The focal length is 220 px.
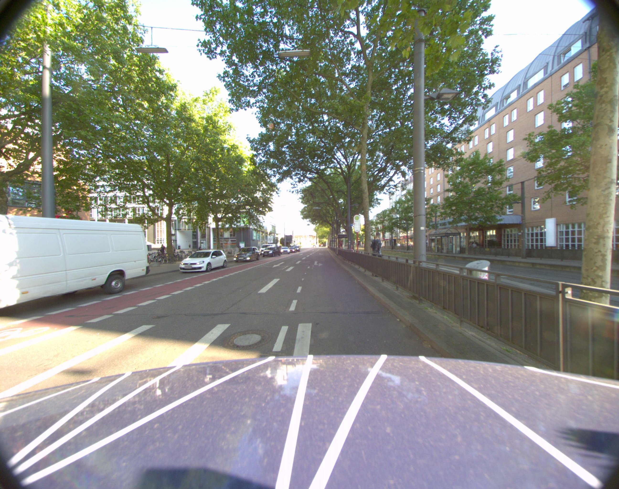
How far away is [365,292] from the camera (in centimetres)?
715

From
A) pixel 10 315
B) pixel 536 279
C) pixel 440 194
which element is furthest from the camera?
pixel 440 194

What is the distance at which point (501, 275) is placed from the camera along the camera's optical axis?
11184 mm

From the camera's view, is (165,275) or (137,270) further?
(165,275)

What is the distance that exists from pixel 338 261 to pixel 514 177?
32.8 metres

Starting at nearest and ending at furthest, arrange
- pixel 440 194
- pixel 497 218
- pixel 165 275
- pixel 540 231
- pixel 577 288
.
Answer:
pixel 577 288, pixel 165 275, pixel 497 218, pixel 540 231, pixel 440 194

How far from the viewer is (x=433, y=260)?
22.1 metres

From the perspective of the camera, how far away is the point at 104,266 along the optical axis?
289 inches

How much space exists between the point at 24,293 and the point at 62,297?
0.89 meters

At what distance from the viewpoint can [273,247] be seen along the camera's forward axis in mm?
34724

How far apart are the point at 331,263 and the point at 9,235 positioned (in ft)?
55.0

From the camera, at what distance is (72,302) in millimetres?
7281

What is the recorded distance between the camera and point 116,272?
307 inches

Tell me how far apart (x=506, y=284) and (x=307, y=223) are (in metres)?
38.6

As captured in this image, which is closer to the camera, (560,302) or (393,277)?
(560,302)

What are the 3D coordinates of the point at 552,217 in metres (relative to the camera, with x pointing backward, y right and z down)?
(-27.30, 30.30, -3.63)

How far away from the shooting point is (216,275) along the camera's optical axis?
1336 cm

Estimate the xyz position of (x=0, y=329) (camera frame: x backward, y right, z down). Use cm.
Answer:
(-493, -705, 186)

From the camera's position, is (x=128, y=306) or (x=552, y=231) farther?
(x=552, y=231)

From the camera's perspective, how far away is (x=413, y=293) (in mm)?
5229

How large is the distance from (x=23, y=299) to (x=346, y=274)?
1089 cm

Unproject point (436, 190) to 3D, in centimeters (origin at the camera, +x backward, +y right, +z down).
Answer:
(-5435, 3138, -1406)

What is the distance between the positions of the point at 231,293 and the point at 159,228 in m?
67.4
